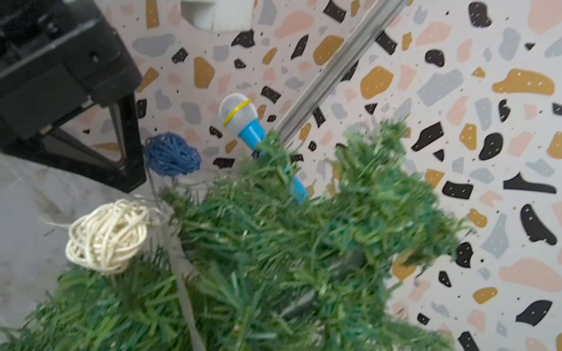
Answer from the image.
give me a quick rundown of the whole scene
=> Green tinsel-like artificial foliage fills the lower part of the view, with a toy microphone and two woven balls in or near it. Behind it is a terrazzo-patterned surface with a metal pole running diagonally across it. A black mechanical part, probably the gripper, sticks in from the left.
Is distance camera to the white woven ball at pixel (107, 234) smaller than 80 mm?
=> Nope.
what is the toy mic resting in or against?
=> The green artificial foliage
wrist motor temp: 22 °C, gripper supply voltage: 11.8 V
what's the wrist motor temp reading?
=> The wrist motor temp is 22 °C.
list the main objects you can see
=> Toy microphone, two woven balls, green artificial foliage, metal pole, black gripper part
